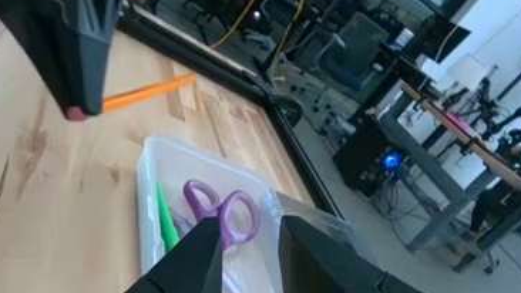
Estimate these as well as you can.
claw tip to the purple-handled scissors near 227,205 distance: 299 millimetres
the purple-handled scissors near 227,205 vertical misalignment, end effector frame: down: 121 millimetres
